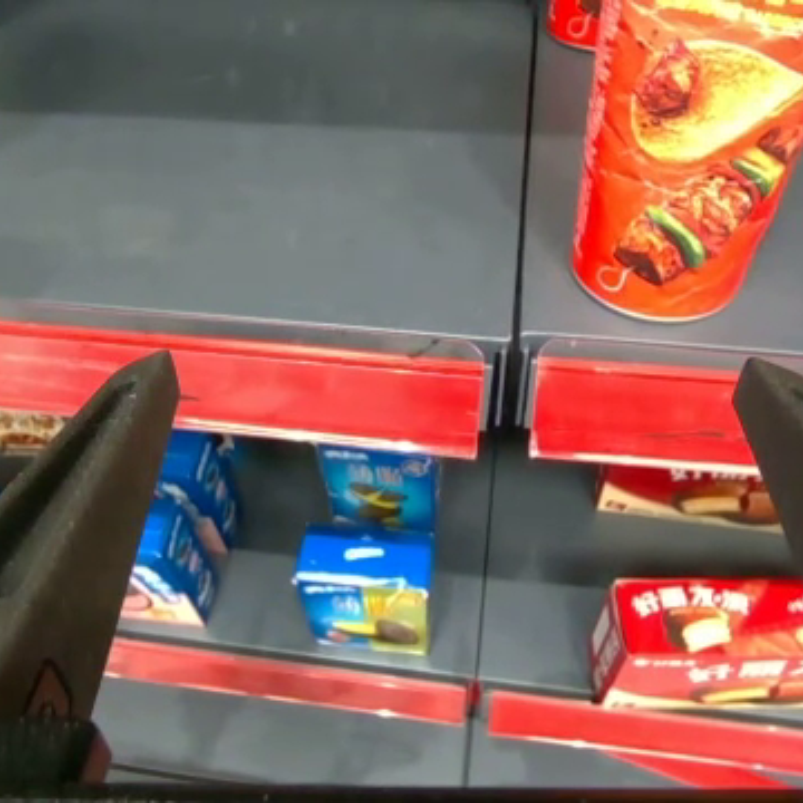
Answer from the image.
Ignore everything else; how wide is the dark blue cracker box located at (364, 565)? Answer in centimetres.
9.2 cm.
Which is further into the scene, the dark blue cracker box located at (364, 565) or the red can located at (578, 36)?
The dark blue cracker box.
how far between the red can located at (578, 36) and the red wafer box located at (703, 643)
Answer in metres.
0.385 m.
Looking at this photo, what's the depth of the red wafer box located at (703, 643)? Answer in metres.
0.485 m.
